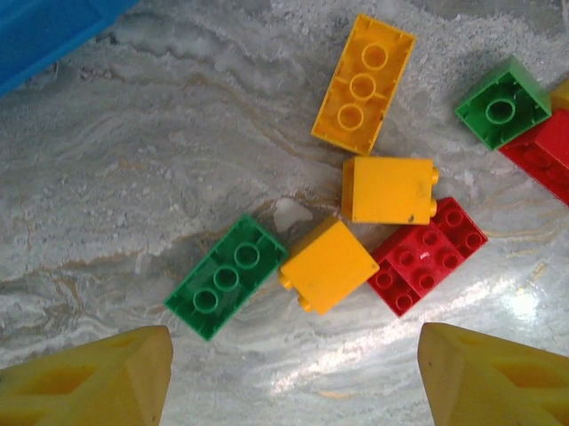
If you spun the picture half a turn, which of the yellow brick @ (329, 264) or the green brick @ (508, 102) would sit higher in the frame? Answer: The yellow brick
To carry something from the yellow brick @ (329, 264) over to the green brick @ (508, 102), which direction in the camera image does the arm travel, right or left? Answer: Right
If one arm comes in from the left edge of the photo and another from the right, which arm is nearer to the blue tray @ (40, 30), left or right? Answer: Left
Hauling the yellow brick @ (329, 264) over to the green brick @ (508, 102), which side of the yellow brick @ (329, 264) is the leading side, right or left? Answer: Right
